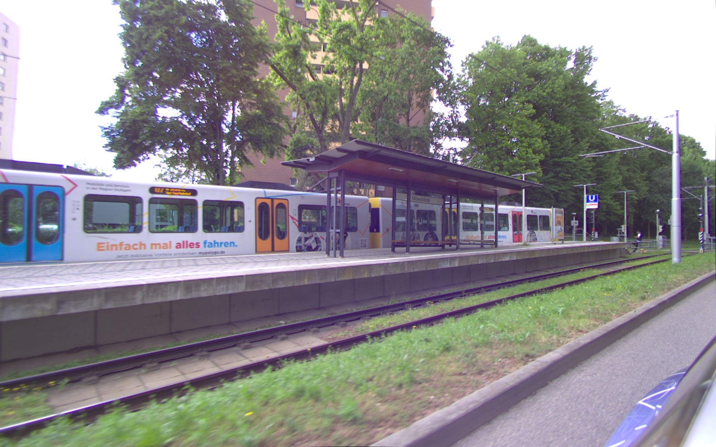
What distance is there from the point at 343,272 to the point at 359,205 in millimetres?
8498

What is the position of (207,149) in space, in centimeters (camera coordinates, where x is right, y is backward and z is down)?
(-779, -1975, -360)

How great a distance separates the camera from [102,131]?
17904 mm

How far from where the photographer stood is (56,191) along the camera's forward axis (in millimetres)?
10470

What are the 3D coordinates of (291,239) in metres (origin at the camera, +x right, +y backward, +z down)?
(-2.53, -15.10, 0.79)

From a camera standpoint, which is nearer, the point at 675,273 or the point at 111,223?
the point at 675,273

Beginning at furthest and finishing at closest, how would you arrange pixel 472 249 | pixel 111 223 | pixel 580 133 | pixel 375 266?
pixel 580 133, pixel 472 249, pixel 111 223, pixel 375 266

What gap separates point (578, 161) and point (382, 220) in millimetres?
27881

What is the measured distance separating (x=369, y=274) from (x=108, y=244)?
26.1 feet

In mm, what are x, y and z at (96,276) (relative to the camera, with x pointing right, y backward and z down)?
(-5114, -7387, 1102)

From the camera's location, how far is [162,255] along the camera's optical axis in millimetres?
12083

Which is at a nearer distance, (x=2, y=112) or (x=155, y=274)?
(x=155, y=274)

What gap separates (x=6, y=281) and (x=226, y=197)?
23.8 ft

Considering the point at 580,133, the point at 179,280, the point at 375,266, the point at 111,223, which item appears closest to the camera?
the point at 179,280

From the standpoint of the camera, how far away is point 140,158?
21659mm

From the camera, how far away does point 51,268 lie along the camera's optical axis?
29.7 ft

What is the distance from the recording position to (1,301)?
5.13 metres

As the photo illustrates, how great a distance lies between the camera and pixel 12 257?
9.82 meters

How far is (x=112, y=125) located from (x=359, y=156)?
44.7ft

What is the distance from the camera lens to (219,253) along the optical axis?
523 inches

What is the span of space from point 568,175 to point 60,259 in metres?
39.9

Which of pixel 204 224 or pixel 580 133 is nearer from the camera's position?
pixel 204 224

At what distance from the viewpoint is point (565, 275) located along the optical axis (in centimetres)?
1568
